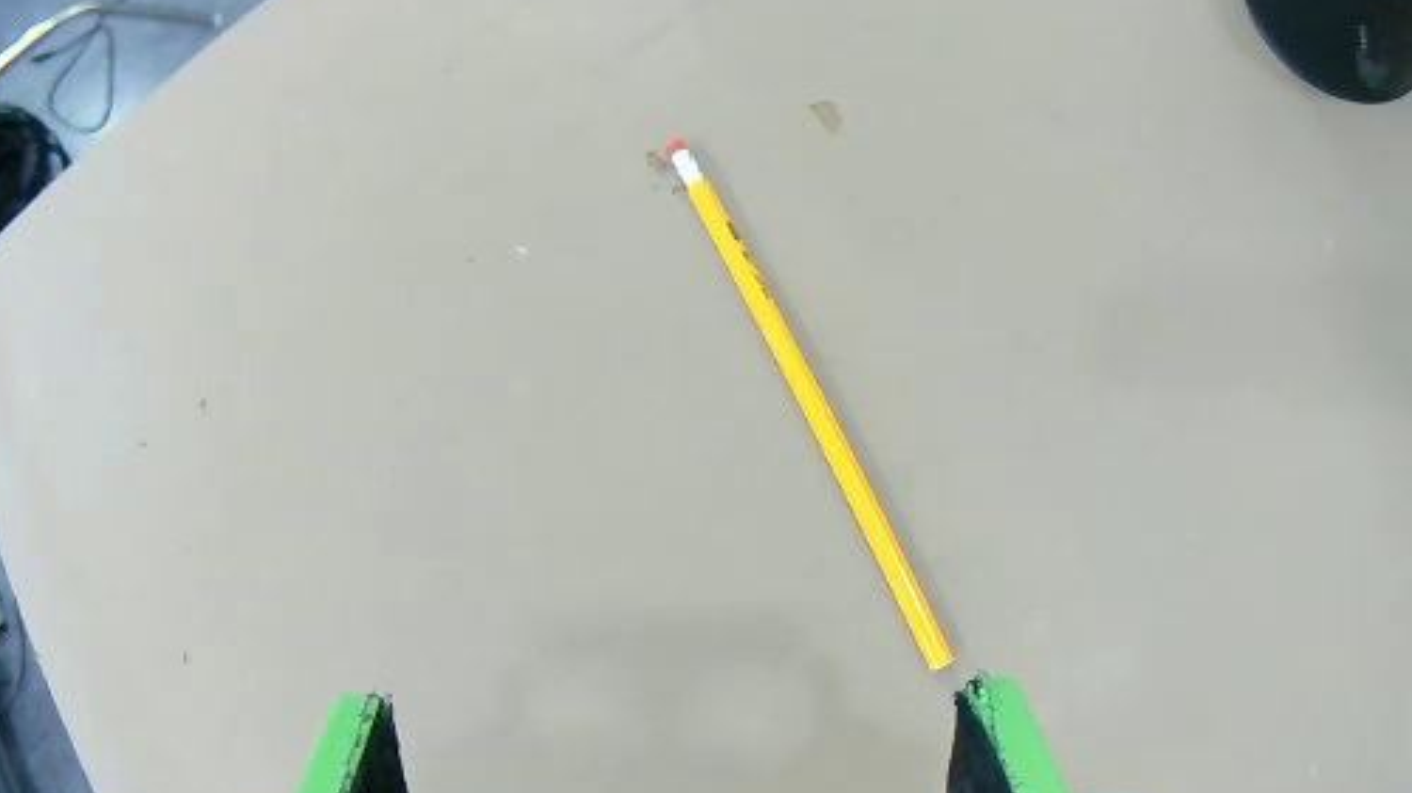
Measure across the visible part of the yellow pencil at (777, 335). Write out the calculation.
Physical span: about 18.4 cm
Edge pixels: (679, 141), (944, 664)
Apparent span = sqrt((944 - 679)^2 + (664 - 141)^2) = 586 px
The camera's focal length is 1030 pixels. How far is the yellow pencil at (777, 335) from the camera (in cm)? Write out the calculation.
Depth = focal length * physical span / apparent span = 1030 * 18.4 / 586 = 32.3 cm
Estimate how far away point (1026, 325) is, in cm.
29.9
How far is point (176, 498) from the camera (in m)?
0.361
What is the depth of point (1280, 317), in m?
0.279
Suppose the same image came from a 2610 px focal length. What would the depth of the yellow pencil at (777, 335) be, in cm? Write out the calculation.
Depth = focal length * physical span / apparent span = 2610 * 18.4 / 586 = 82.0 cm
